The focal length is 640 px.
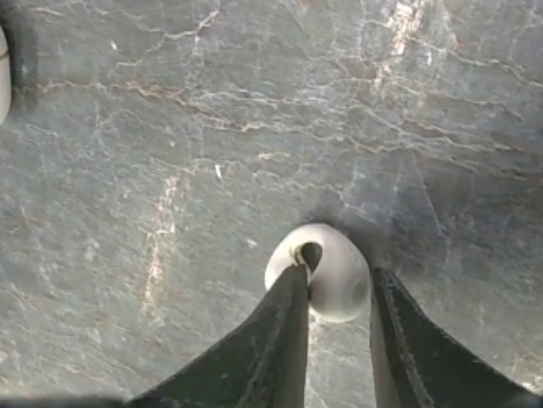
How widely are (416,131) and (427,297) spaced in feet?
0.137

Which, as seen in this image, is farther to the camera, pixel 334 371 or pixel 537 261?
pixel 334 371

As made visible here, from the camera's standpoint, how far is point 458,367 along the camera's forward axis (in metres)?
0.086

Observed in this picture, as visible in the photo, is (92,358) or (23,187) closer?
(23,187)

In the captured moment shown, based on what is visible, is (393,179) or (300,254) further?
(300,254)

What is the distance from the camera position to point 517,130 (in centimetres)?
12.1

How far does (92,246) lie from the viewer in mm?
216

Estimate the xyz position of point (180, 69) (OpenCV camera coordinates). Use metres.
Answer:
(-0.022, -0.033, 0.162)

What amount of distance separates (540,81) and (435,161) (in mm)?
28

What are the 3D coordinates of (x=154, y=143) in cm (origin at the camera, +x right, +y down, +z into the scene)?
(-3.1, -1.7, 17.9)

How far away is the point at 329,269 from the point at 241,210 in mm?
32

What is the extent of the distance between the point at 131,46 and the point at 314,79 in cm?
5.4

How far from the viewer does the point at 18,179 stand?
0.221 metres

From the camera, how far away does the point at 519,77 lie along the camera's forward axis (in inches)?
4.58

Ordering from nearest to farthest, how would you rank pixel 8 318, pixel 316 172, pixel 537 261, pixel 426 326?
1. pixel 426 326
2. pixel 537 261
3. pixel 316 172
4. pixel 8 318

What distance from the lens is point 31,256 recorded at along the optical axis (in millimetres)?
238

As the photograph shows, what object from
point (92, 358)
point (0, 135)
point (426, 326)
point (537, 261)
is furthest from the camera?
point (92, 358)

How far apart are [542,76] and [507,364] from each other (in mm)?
70

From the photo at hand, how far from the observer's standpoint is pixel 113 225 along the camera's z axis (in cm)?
20.5

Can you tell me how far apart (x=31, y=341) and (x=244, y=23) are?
17.7cm

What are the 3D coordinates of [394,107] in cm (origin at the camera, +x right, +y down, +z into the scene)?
(2.6, -2.1, 13.4)

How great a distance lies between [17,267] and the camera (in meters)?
0.247

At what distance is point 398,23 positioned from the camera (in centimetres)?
12.5
